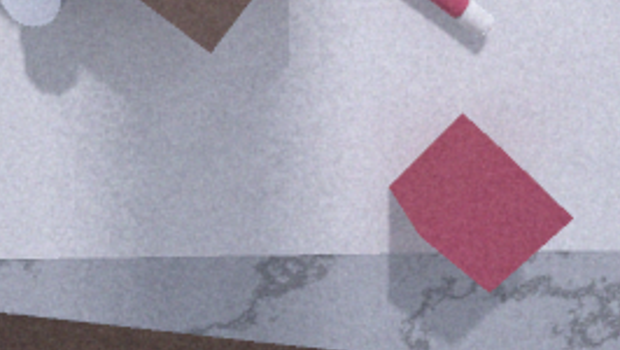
- How far is the cube near (x=476, y=204) from me, looking through this camera? Measure in centimetres.
- 27.8 centimeters
- How far is the spot at pixel (x=40, y=124) from me, looking through this camera? Measure in centimetres.
- 28.0 centimeters
- How far is the spot at pixel (x=36, y=10) from me, looking through this camera? Measure in centimetres.
- 23.7 centimeters
- How far is the spot at pixel (x=395, y=213) from me, looking through this camera? Measure in centimetres.
- 32.8 centimeters
- How far is the spot at pixel (x=478, y=339) from me, looking through this camera? Measure in centimetres.
- 37.1 centimeters
- How far is the spot at pixel (x=516, y=106) from me, looking through this camera? Measure in centimetres.
- 31.5 centimeters
- Measure how far the cube near (x=476, y=204) and the spot at pixel (x=40, y=124) are from each other. Measure in centimetres.
- 17.9 centimeters
- How far would I have to move to get from the spot at pixel (x=478, y=339) to the spot at pixel (x=395, y=213) in a straight line? Measure in centimetres.
- 9.7 centimeters
